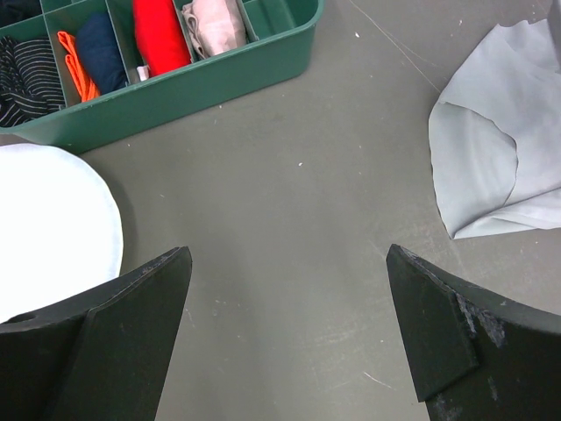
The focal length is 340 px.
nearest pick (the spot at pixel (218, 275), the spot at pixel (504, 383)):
The spot at pixel (504, 383)
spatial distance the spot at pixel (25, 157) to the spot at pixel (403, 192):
37 centimetres
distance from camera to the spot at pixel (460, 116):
35 centimetres
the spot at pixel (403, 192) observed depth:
34 centimetres
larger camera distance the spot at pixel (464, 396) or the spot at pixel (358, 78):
The spot at pixel (358, 78)
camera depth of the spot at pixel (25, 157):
33 centimetres
